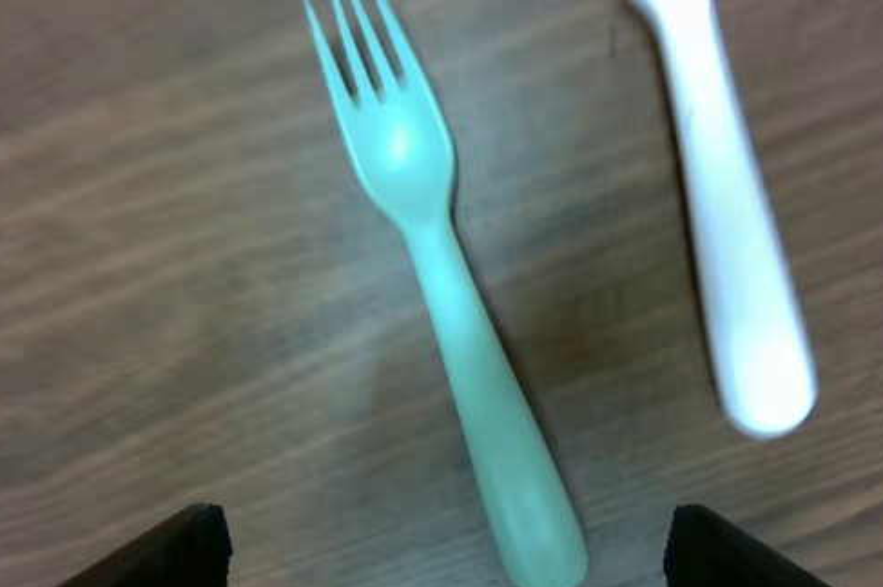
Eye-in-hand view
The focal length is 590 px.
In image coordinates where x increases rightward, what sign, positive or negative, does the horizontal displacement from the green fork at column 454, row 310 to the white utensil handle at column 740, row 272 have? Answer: positive
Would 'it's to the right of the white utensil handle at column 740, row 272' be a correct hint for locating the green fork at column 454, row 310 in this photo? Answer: no
